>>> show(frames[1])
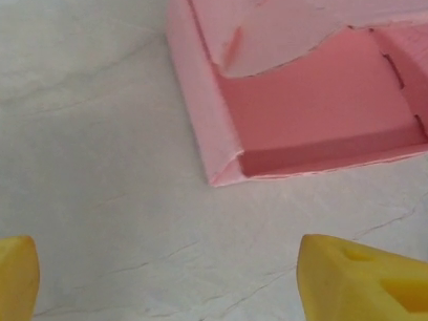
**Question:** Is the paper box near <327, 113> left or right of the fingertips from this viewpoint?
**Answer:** Right.

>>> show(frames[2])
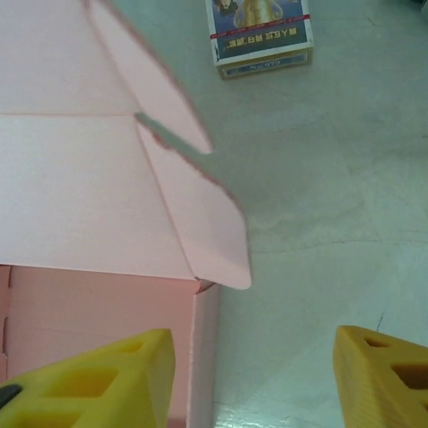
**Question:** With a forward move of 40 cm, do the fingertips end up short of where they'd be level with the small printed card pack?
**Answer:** No.

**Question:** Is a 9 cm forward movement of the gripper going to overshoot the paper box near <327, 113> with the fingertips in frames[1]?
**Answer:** No.

